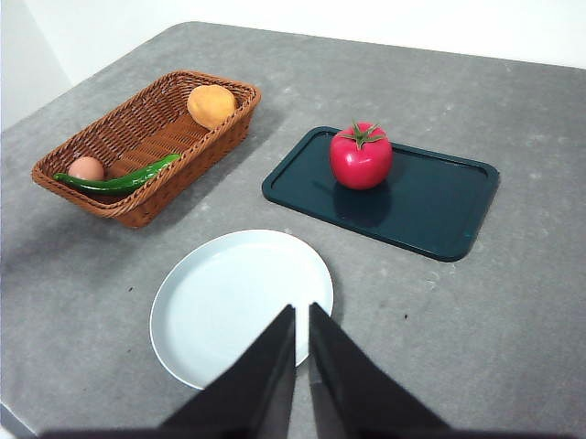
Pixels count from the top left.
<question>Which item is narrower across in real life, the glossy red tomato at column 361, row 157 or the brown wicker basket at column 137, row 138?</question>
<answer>glossy red tomato</answer>
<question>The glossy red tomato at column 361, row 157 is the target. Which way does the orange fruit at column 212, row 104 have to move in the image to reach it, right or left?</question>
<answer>right</answer>
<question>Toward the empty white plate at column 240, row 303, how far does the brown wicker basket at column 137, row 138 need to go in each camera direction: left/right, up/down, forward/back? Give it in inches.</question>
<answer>7.4 to the right, 8.3 down and 8.3 back</answer>
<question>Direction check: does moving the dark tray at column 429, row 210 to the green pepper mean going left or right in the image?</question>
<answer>left</answer>
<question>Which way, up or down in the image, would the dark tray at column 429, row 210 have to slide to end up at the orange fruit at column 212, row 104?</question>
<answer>up</answer>
